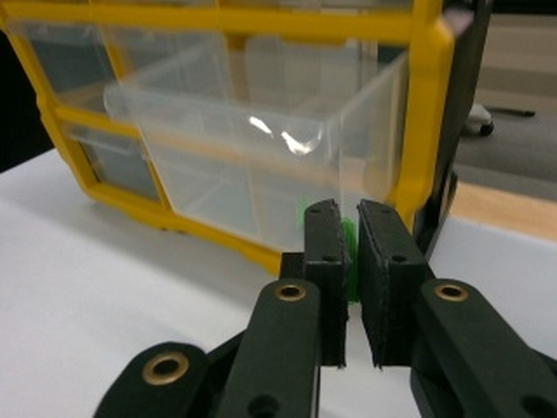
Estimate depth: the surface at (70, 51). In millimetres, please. 340 millimetres
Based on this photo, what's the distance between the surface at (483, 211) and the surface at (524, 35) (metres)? 1.028 metres
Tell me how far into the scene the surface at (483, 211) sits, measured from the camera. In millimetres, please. 406 millimetres
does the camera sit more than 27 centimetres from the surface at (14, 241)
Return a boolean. true
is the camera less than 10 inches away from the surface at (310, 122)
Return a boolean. true
